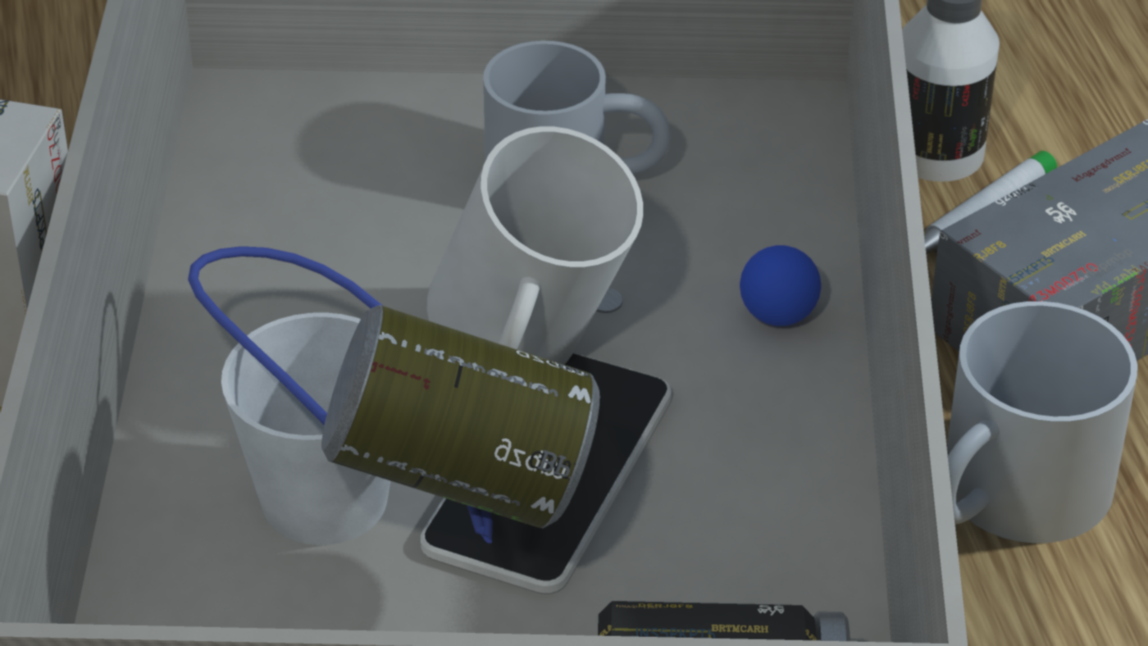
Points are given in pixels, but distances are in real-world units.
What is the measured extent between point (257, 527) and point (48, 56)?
16.53 inches

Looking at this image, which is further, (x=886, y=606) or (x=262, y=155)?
(x=262, y=155)

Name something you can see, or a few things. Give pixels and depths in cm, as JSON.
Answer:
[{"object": "mug", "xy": [553, 218], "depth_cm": 142.2}]

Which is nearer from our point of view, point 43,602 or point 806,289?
point 43,602

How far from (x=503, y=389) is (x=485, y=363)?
0.01 metres

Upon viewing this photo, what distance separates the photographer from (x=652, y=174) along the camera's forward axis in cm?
155.8

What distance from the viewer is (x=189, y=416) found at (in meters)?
1.41

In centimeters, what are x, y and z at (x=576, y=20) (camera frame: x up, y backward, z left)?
(17.6, -159.9, -0.1)

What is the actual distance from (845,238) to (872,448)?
164 millimetres

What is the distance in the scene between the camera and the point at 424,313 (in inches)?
57.85

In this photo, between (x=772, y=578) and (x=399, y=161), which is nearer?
(x=772, y=578)

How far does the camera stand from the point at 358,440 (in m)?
1.21

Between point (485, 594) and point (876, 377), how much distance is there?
23.3cm

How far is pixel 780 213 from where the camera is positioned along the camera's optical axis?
5.029 feet

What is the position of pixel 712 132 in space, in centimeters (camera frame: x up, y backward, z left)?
(11.0, -158.7, -8.0)

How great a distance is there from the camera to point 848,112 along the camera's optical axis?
1.60 metres

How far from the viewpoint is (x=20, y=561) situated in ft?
3.88

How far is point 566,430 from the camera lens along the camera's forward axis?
48.20 inches
